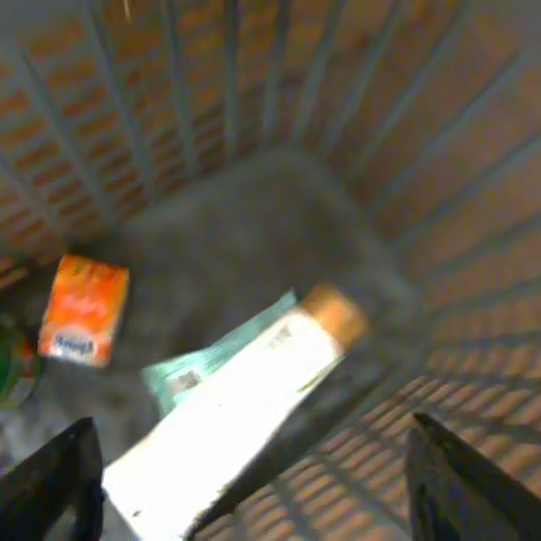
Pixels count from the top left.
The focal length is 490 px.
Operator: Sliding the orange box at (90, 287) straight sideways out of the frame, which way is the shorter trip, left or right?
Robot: left
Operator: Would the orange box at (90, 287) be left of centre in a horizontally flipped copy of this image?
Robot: no
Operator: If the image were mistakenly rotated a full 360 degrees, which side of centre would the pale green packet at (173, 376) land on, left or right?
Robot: left
